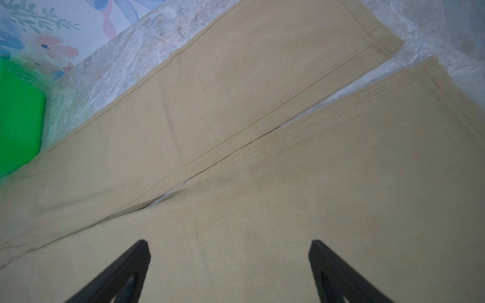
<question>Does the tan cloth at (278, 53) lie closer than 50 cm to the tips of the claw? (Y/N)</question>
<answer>Y</answer>
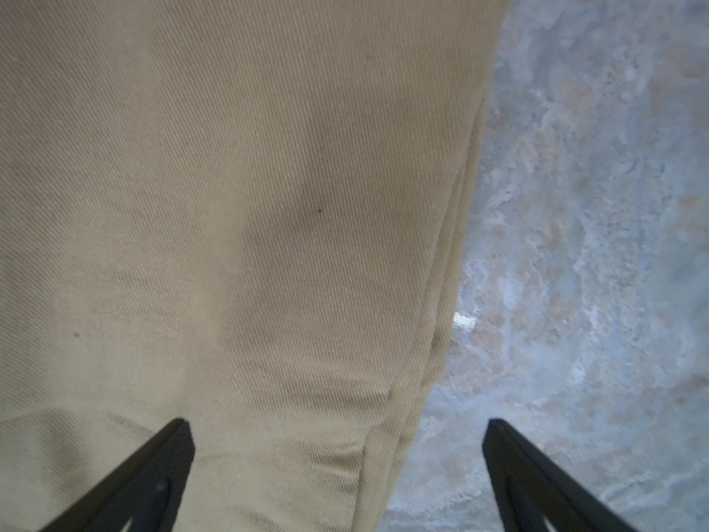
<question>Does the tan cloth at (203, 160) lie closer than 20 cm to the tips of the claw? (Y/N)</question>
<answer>Y</answer>
